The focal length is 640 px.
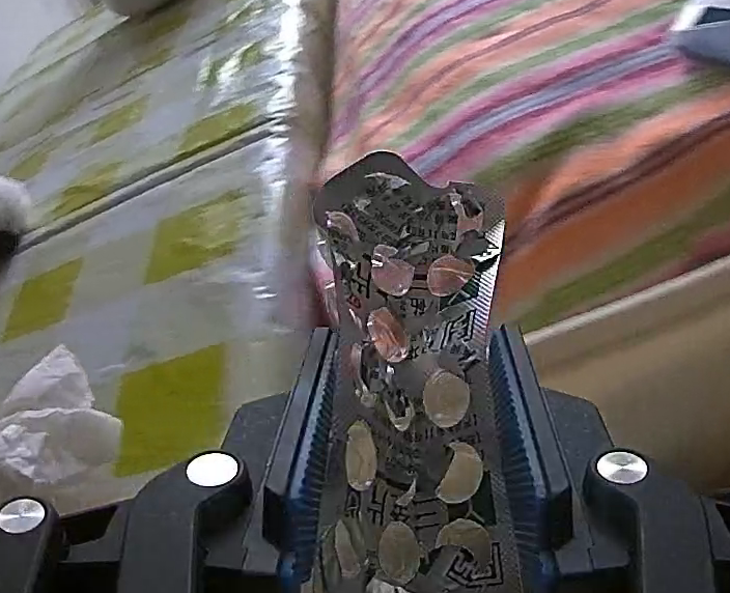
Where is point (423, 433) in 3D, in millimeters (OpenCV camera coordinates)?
(10, 24, 110)

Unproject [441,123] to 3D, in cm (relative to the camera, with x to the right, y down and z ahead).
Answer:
(3.7, -8.4, 30.1)

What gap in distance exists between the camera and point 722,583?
67mm

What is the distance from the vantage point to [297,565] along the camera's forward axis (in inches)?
3.00

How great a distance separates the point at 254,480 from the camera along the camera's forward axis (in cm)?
8.6

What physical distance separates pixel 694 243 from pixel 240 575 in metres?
0.213

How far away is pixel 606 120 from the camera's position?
0.244 meters

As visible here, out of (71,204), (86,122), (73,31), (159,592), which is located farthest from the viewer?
(73,31)

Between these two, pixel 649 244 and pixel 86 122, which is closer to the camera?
pixel 649 244

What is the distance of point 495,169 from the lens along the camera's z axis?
25.5 centimetres

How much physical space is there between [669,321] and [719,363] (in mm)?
26

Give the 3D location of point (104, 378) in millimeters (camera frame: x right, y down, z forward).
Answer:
(-119, 41, 274)

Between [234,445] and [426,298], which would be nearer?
[234,445]

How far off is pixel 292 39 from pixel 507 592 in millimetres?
462

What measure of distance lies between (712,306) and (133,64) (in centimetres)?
61.4

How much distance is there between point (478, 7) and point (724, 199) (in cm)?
21.4

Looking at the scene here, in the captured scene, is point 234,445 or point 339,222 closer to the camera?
point 234,445

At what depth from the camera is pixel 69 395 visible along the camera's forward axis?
0.515 feet

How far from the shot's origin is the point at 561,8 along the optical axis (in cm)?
31.8

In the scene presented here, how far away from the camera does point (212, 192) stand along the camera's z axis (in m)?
0.348

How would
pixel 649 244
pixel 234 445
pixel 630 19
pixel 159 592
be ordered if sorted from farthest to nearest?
pixel 630 19 > pixel 649 244 > pixel 234 445 > pixel 159 592

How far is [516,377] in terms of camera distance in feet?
0.335

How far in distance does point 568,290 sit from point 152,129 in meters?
0.350
